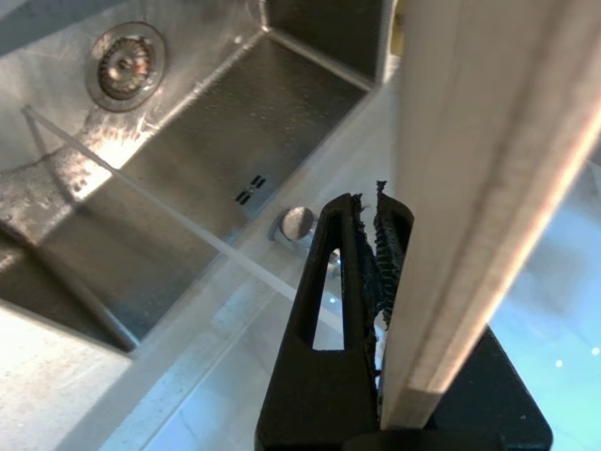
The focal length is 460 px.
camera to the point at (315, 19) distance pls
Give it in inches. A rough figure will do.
It's roughly 27 inches from the lens.
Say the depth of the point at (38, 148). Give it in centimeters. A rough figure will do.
Depth: 52 centimeters.
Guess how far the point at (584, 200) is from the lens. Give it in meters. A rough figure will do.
About 0.80 meters.
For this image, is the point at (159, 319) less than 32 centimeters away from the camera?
No
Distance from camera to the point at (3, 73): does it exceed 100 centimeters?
No
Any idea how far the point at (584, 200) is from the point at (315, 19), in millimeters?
Around 568 millimeters.
